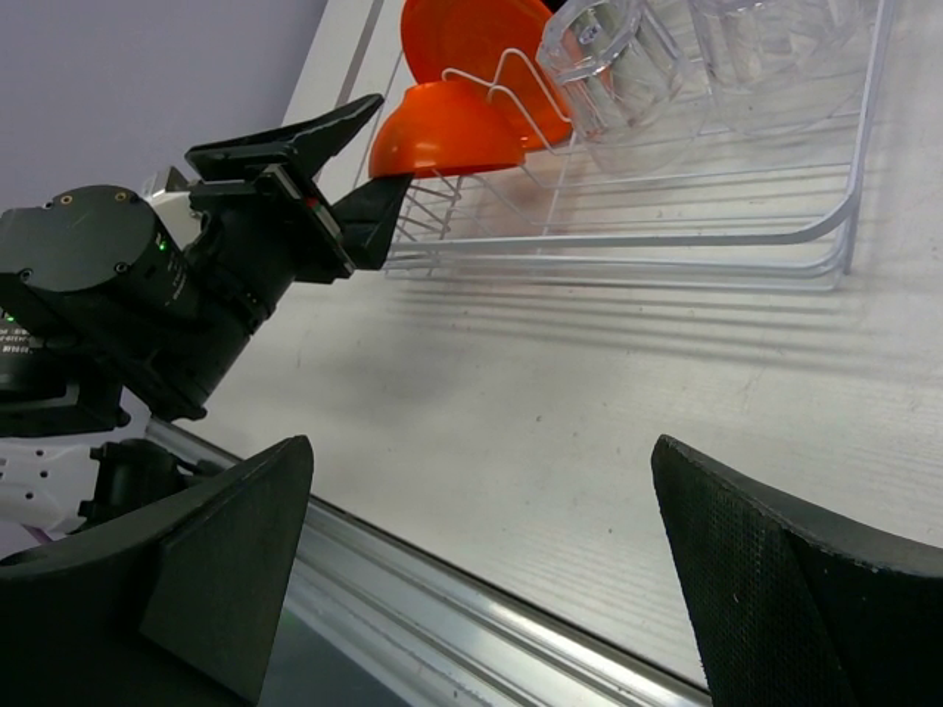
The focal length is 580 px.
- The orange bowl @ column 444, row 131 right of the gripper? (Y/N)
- N
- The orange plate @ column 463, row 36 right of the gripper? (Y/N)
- N
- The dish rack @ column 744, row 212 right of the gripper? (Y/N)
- Y
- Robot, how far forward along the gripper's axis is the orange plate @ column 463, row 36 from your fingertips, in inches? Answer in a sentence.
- The orange plate @ column 463, row 36 lies ahead of the gripper tips, along the gripper axis, by 13.7 inches.
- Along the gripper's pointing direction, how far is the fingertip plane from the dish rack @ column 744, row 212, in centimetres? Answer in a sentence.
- The gripper's remaining advance to be level with the dish rack @ column 744, row 212 is 21.0 centimetres.
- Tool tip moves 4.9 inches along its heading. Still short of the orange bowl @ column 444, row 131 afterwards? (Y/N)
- Y
